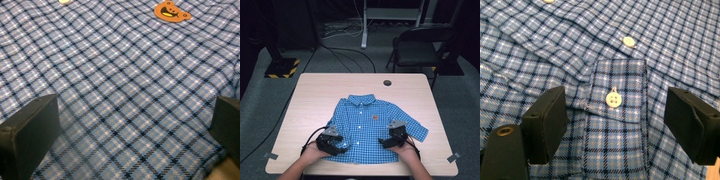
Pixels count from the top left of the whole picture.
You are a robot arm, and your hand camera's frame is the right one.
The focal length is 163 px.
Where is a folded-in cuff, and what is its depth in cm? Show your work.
Location: (617, 92)
Opposite edges: (612, 117), (619, 59)
Apparent size = √((619 − 612)² + (117 − 59)²) = 58 px
Real size ≈ 4.0 cm
Depth = focal length × real size / apparent size = 163 × 4.0 / 58 = 11.2 cm
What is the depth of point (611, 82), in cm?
10.9
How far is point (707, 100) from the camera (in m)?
0.124
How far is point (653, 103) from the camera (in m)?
0.117
